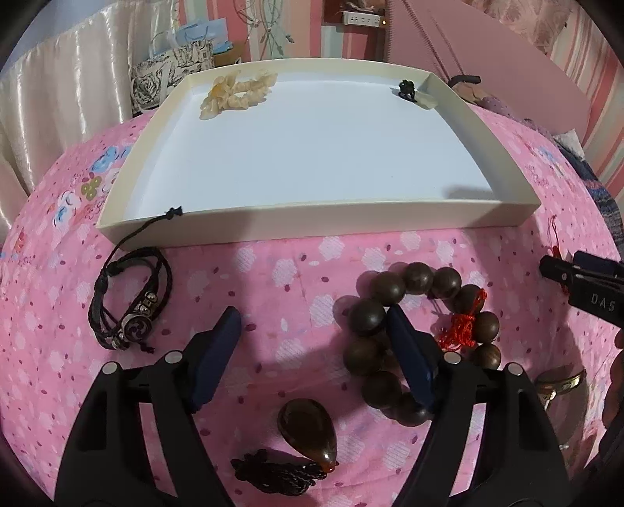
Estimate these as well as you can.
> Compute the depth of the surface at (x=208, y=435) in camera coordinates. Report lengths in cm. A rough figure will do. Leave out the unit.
9
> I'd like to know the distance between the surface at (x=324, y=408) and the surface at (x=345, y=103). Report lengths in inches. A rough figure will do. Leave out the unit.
11
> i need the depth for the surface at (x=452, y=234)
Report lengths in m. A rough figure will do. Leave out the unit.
0.15
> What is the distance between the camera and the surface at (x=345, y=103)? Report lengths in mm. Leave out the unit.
226
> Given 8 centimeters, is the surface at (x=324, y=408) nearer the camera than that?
No.
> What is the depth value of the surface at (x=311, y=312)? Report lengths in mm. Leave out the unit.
123
